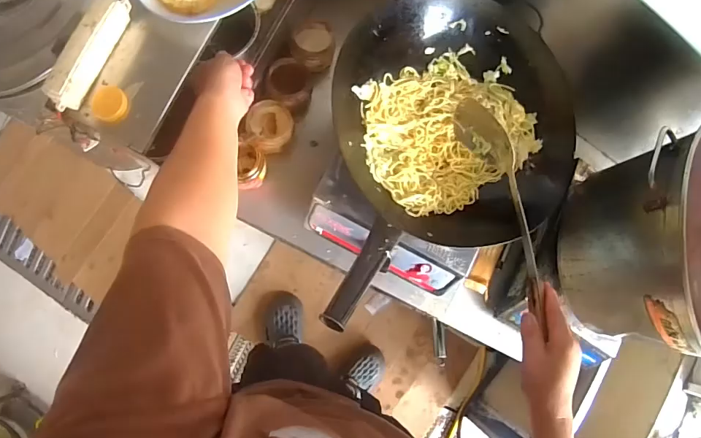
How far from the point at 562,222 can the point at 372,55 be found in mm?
484

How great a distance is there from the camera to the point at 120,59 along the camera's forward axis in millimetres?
438

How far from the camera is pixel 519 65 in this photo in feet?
2.206

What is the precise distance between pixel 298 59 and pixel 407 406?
3.471ft

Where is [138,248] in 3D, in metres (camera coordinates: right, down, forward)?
(-0.161, 0.023, 0.319)

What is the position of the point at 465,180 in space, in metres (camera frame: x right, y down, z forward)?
(0.184, -0.060, 0.696)

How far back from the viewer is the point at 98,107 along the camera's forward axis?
1.389 feet

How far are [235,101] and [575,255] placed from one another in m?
0.602

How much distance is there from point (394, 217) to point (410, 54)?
0.264 meters

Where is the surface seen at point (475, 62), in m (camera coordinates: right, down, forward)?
(0.213, -0.250, 0.690)

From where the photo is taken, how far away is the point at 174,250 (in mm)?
330

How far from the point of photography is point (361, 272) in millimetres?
559

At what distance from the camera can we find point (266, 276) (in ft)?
4.267

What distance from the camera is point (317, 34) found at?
2.462ft

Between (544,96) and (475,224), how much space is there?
0.768 ft

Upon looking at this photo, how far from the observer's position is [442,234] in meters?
0.629

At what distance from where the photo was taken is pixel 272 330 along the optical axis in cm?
125.4
